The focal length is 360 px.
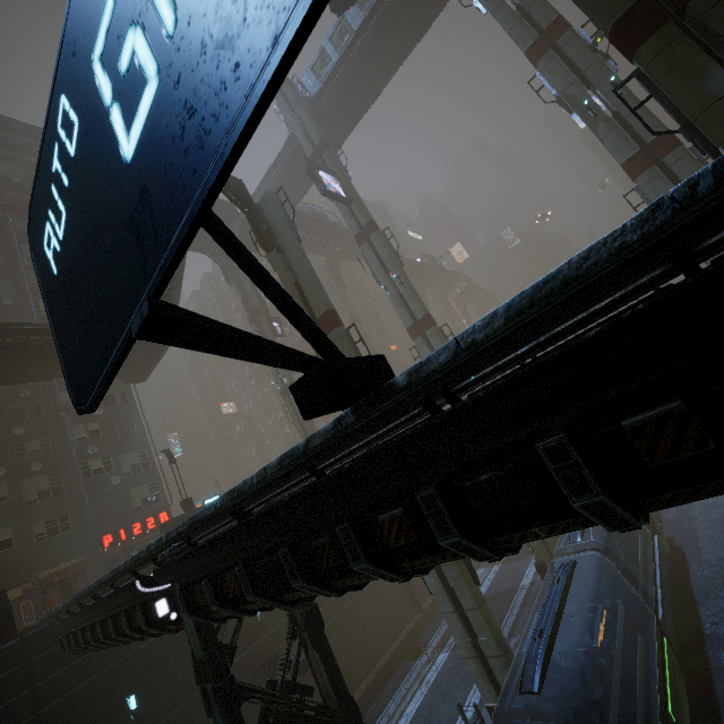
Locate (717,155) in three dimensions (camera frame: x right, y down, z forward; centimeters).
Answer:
(920, -534, 936)

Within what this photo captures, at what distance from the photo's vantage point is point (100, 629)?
1099cm

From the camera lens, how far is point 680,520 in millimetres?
24641

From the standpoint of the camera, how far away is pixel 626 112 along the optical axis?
60.6ft

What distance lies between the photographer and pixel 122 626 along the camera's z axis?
1006 cm

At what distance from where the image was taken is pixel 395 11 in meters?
28.4

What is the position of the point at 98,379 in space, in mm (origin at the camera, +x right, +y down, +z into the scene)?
(-1815, 121, 2498)

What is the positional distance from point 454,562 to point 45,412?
32036 millimetres

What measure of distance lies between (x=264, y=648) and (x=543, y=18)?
127 feet

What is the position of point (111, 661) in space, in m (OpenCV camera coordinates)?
(-11.11, 13.26, 16.05)

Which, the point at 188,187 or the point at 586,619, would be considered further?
the point at 586,619

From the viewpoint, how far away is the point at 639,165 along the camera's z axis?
60.1 ft

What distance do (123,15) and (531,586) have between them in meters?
30.1

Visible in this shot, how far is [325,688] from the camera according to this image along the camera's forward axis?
9.56 m

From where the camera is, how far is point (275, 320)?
4134 cm

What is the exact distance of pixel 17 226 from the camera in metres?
33.0

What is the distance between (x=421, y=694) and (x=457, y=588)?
9180 millimetres

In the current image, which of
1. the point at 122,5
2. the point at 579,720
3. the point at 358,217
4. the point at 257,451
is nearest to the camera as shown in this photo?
the point at 122,5

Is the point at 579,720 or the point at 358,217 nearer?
the point at 579,720

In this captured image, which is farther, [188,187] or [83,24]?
[83,24]

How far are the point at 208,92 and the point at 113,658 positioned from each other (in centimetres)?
2299

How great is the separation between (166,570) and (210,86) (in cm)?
861

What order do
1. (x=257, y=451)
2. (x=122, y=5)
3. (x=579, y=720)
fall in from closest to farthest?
(x=122, y=5), (x=579, y=720), (x=257, y=451)
